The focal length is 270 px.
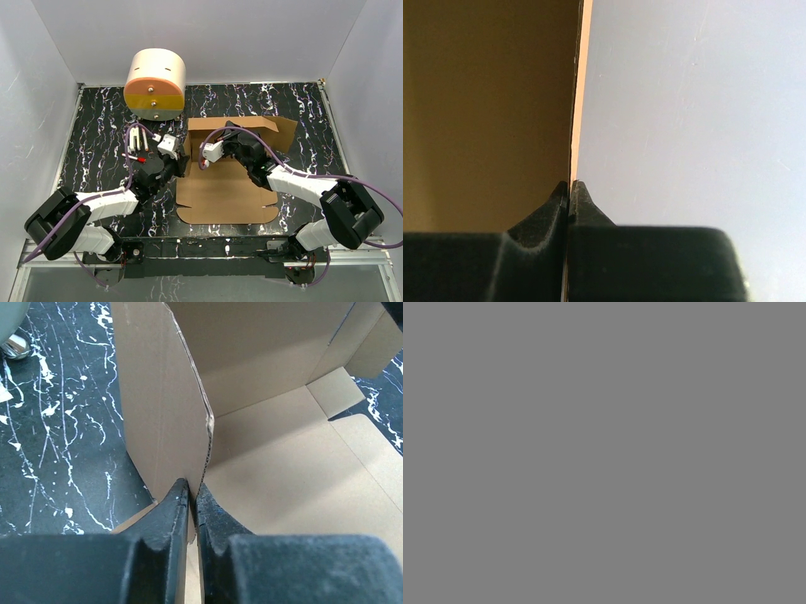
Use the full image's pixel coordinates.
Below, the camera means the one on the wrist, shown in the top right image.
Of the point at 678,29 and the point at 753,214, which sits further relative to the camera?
the point at 753,214

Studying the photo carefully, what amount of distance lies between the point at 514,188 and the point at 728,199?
1.632 ft

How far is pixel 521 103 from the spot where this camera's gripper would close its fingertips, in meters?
0.058

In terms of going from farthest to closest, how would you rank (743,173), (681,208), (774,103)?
(681,208) > (743,173) > (774,103)

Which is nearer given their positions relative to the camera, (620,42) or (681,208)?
(620,42)

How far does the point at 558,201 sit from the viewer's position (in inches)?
4.23

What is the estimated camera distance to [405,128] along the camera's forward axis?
165 mm

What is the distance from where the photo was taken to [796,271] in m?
0.589

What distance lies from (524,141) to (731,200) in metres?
0.507

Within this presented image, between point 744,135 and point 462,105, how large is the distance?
0.497 metres

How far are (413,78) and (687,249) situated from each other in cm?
18.4

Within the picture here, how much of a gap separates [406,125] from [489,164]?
5.9 centimetres

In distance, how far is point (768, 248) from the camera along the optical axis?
1.912 feet

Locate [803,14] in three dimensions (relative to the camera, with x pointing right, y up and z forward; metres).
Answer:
(0.313, 0.215, 0.454)

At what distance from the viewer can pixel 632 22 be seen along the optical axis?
47.8 centimetres

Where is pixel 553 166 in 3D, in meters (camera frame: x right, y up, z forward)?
(-0.032, -0.010, 0.170)

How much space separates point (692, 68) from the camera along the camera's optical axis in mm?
492

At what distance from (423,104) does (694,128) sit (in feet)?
1.506

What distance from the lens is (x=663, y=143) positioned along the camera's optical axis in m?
0.540

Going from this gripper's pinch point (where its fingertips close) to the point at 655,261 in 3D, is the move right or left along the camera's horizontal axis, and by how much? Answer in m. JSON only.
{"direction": "right", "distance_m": 0.025}

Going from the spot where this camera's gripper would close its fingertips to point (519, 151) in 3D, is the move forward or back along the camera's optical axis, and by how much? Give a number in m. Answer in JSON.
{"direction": "forward", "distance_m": 0.020}

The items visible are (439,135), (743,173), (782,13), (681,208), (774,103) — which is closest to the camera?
(439,135)

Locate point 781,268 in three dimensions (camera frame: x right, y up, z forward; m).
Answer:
(0.369, -0.246, 0.591)

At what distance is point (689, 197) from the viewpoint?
0.569 meters

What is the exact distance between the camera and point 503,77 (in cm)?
15.6

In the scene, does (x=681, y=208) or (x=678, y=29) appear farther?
(x=681, y=208)

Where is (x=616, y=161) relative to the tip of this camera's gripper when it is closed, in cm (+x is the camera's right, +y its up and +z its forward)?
(4.2, -0.4, 41.6)
